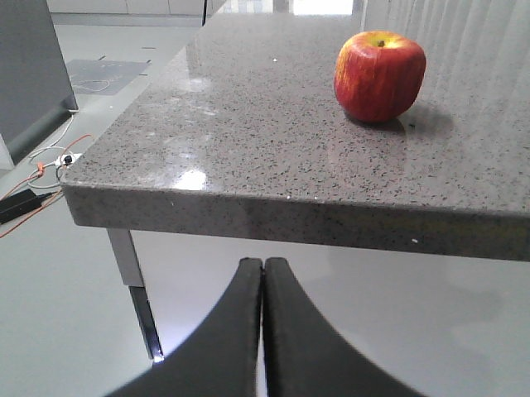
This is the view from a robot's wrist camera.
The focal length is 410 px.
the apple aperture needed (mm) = 69
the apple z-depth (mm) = 307
